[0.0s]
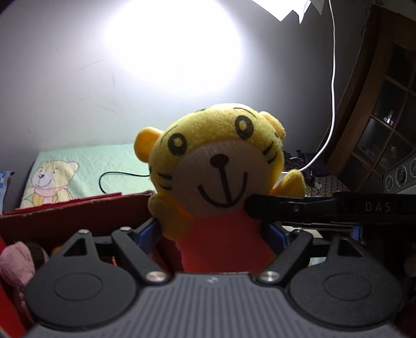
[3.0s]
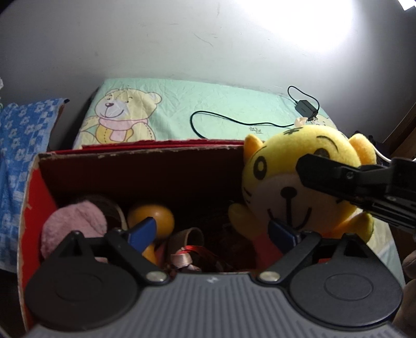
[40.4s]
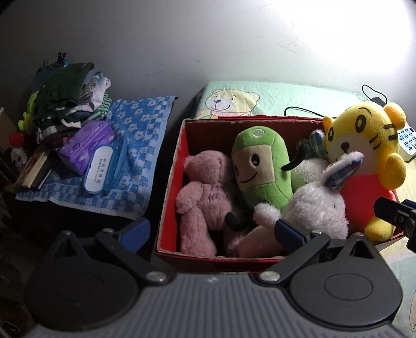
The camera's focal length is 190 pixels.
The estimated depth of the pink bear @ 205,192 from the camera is 239 mm.
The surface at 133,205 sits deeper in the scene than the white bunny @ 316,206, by 210 mm.
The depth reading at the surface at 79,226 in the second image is 117 mm.
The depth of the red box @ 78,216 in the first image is 237 mm.
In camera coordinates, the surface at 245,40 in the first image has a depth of 594 mm.
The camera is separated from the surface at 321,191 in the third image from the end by 1003 mm.
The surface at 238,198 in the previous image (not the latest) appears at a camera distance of 270 mm.
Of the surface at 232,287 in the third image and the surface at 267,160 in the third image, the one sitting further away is the surface at 267,160 in the third image.
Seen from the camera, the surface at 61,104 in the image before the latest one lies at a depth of 349 mm.
